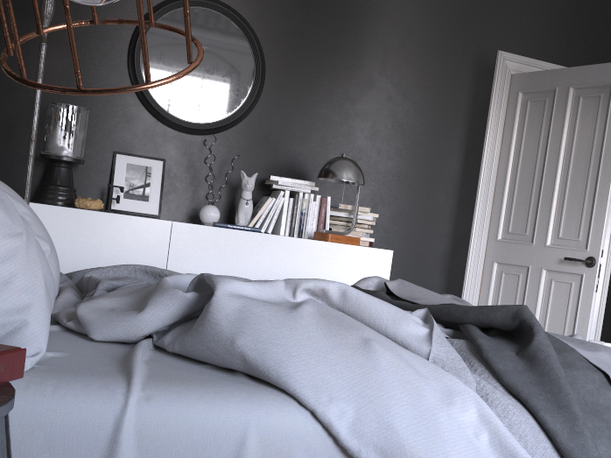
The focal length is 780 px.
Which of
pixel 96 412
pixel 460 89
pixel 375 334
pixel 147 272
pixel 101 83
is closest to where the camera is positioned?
pixel 96 412

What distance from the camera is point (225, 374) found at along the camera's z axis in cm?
181

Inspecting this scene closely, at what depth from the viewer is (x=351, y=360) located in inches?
70.2

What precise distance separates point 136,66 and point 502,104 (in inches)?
110

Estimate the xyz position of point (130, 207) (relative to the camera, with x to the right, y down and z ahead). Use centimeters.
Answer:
(-115, -14, 521)

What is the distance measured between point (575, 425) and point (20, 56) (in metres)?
1.51

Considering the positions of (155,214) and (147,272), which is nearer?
(147,272)

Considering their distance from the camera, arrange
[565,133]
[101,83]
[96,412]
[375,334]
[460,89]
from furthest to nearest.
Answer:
[460,89], [565,133], [101,83], [375,334], [96,412]

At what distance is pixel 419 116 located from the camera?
5919mm

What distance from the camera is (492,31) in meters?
6.08

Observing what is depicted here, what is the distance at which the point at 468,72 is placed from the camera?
19.8 feet

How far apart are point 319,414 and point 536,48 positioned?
522 centimetres

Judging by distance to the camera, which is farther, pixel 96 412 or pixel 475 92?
pixel 475 92

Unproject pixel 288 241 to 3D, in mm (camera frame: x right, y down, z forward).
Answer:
(-107, 80, 4967)

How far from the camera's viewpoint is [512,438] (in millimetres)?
1701

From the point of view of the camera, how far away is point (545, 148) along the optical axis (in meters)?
5.78

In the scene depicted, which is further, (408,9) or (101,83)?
(408,9)

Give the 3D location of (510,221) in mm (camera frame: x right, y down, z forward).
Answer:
(1595, -62, 5970)

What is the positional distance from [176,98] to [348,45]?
132 centimetres

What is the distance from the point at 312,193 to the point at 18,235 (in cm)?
399

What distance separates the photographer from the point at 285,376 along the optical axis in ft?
5.59

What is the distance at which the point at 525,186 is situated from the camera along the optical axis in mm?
5900

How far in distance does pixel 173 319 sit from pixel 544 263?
4.19 m
